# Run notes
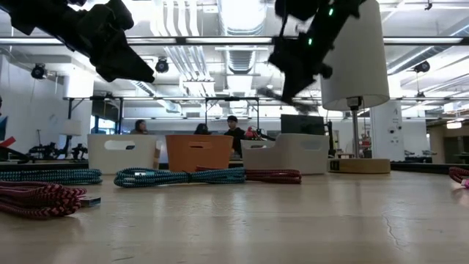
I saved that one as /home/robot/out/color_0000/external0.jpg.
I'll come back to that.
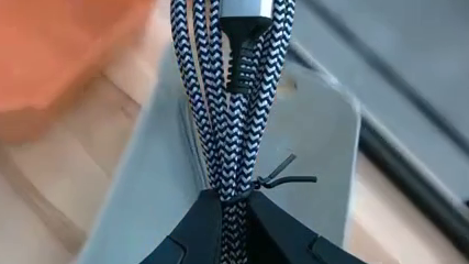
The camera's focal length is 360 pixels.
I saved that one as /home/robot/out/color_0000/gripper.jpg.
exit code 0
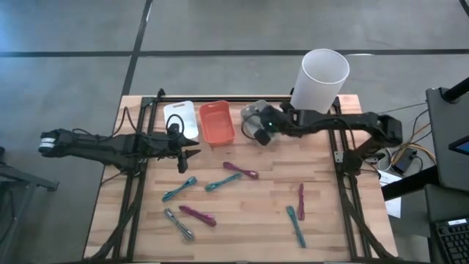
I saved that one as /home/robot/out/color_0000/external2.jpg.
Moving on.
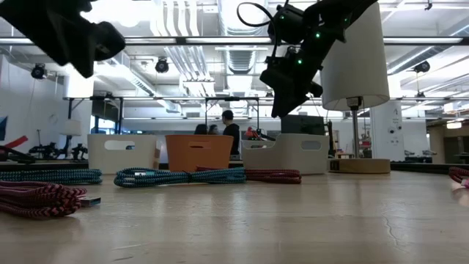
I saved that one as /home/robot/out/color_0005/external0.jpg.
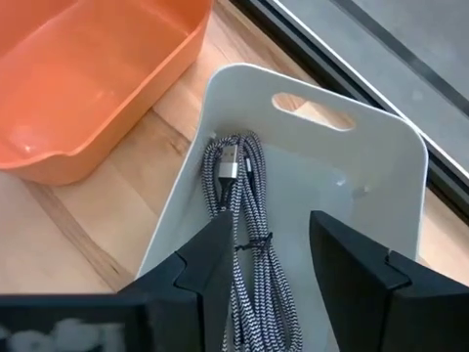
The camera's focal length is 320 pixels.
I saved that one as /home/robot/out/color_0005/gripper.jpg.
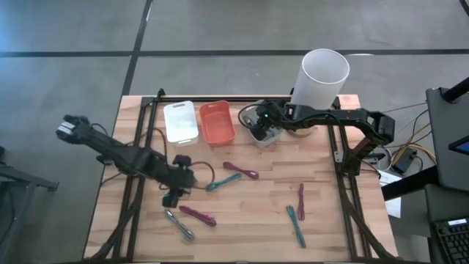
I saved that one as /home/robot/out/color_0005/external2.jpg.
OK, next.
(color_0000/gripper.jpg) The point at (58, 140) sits 257 mm from the camera.
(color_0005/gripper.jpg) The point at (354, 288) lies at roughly 72 mm from the camera.
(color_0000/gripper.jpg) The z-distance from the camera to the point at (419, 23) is 1862 mm.
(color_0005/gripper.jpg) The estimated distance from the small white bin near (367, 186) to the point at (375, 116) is 62 mm.
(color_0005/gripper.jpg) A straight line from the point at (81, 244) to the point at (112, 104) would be 109 mm long.
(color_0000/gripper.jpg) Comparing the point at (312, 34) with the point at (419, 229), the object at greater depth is the point at (312, 34).
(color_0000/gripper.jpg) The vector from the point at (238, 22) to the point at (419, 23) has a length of 2039 mm.
